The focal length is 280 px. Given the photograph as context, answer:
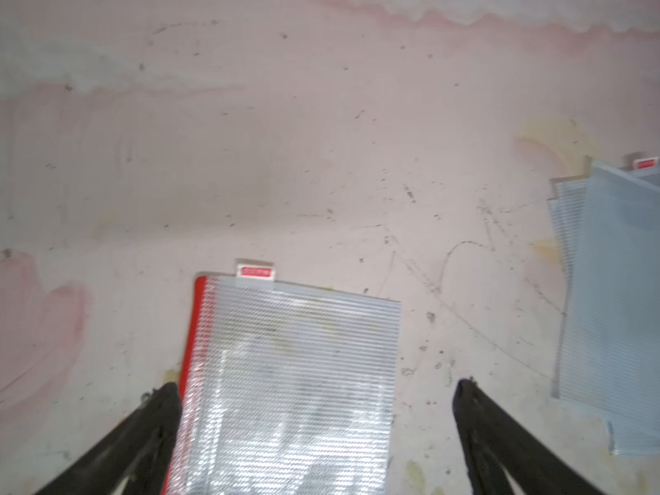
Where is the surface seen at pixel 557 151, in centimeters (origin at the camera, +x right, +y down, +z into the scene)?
(25.7, -10.2, 32.2)

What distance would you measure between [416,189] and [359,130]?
78mm

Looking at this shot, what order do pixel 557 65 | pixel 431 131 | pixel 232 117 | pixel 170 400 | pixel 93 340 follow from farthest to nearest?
pixel 557 65 → pixel 431 131 → pixel 232 117 → pixel 93 340 → pixel 170 400

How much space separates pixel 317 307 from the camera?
23.9 cm

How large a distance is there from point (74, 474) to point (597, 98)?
52.4 centimetres

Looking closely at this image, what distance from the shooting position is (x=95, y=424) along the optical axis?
0.637 feet

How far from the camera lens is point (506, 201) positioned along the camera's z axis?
298 mm

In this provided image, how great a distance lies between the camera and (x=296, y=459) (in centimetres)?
22.3

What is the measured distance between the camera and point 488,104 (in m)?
0.31

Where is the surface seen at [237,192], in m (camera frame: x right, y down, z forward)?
(-0.080, -0.045, 0.234)

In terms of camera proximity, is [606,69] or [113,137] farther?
[606,69]

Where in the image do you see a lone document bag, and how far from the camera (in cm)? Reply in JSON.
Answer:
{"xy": [291, 364], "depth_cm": 23.0}

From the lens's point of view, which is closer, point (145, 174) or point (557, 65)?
point (145, 174)

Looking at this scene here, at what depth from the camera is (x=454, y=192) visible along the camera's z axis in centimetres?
28.5

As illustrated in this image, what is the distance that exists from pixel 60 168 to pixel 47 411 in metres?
0.17

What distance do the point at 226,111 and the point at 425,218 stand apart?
8.14 inches

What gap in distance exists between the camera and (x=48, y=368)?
0.626 feet

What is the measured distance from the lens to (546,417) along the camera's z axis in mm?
281
